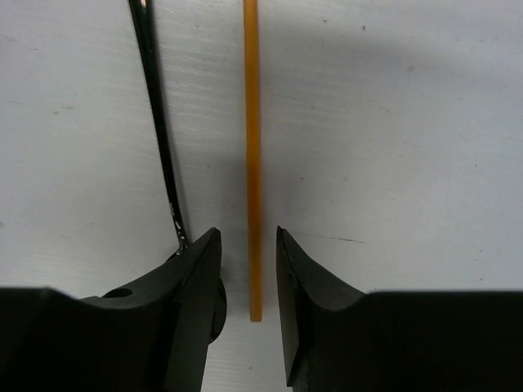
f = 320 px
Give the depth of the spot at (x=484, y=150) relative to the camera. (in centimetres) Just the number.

13.4

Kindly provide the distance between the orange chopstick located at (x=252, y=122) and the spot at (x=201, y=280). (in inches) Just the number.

2.6

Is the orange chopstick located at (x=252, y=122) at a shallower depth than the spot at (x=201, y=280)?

No

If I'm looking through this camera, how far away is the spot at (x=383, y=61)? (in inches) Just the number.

4.6

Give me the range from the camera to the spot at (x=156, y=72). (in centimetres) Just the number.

11.9

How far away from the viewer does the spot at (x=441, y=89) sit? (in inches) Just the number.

4.8

